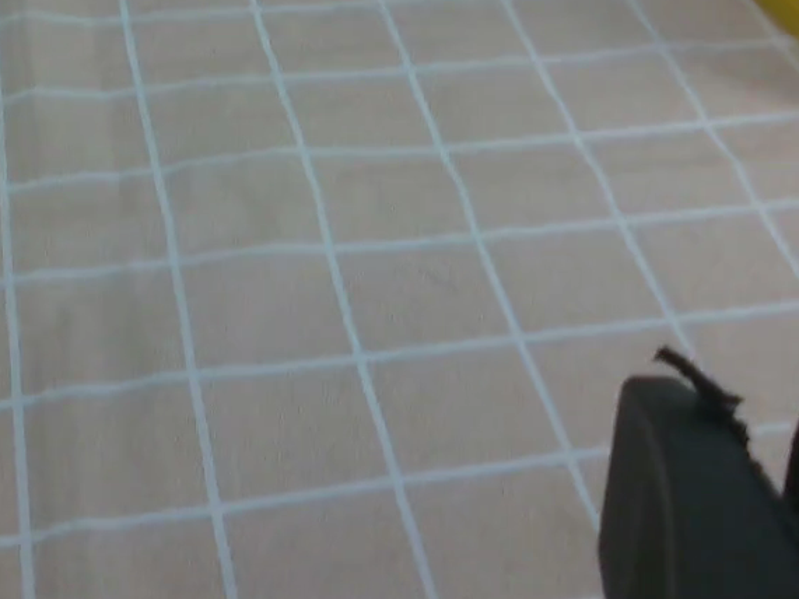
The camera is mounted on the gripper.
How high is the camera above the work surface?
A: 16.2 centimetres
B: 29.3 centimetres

B

